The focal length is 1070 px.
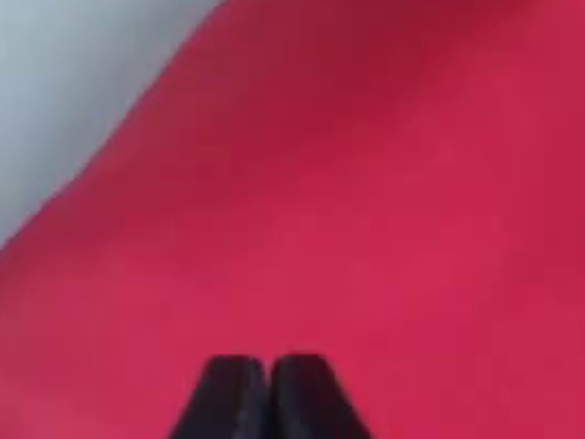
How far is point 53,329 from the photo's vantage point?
208 millimetres

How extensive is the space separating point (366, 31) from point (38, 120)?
0.076 m

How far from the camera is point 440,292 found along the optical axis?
20.7 cm

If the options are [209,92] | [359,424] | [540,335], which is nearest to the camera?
[359,424]

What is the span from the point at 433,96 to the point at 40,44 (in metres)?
0.093

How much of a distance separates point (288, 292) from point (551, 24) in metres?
0.077

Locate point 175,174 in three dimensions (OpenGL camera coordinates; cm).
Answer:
(-2.4, 0.9, -21.9)

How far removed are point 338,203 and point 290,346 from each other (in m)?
0.030

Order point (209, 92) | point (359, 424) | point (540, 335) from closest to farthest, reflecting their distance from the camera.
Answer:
1. point (359, 424)
2. point (540, 335)
3. point (209, 92)

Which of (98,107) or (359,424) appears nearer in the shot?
(359,424)

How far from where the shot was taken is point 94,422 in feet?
0.666

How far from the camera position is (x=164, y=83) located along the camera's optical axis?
0.236 meters

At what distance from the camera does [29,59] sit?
244 millimetres

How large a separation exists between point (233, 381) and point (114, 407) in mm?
100

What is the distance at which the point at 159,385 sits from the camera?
204 millimetres

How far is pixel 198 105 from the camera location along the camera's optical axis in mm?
227

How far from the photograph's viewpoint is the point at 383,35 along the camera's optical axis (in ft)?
0.727

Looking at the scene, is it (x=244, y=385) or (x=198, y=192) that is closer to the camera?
(x=244, y=385)

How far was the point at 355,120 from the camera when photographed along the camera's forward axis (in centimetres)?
21.6

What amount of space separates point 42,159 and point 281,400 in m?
0.144

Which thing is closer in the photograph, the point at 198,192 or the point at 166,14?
the point at 198,192

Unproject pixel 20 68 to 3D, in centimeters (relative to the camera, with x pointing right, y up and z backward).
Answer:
(-6.3, 3.5, -24.4)

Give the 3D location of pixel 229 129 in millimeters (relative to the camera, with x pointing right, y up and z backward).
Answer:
(-13, 19, -221)
